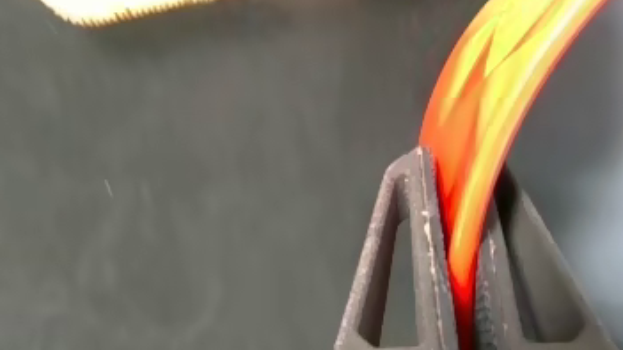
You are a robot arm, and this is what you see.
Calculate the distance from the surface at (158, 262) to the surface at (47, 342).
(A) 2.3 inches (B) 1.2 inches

(A)

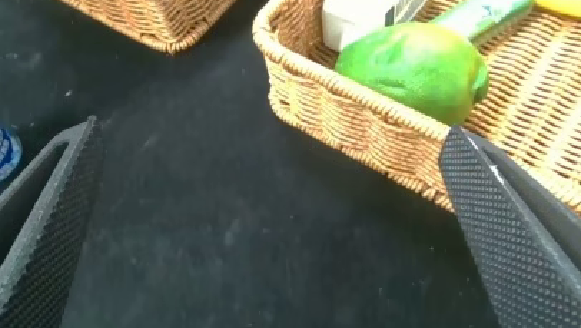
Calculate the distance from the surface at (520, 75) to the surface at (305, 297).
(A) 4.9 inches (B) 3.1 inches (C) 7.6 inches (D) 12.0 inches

(C)

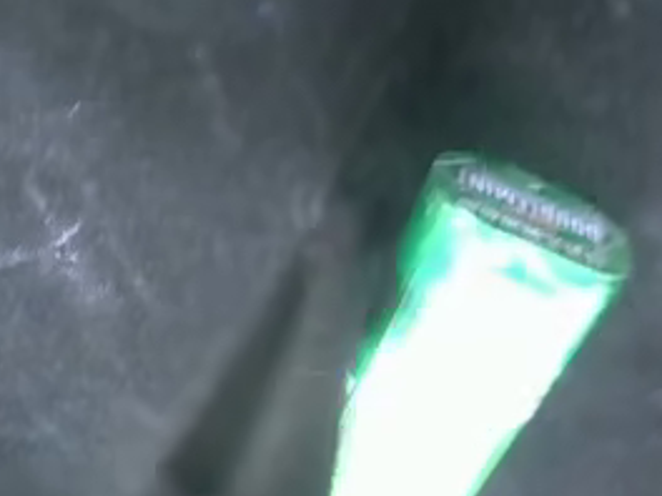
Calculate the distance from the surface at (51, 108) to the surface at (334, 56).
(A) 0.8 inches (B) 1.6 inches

(B)

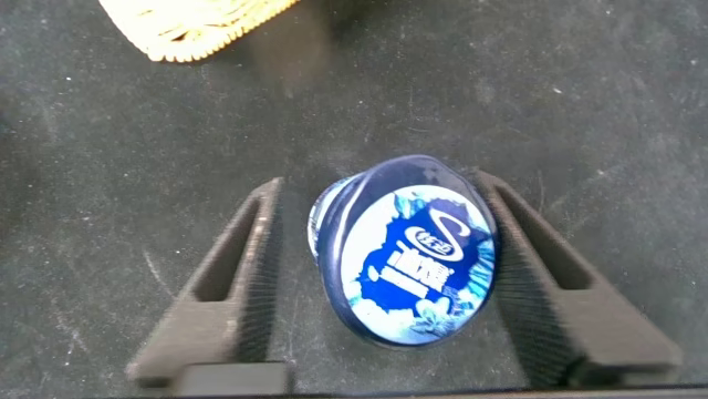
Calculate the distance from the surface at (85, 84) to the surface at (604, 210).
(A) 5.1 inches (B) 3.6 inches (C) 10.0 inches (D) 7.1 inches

(C)

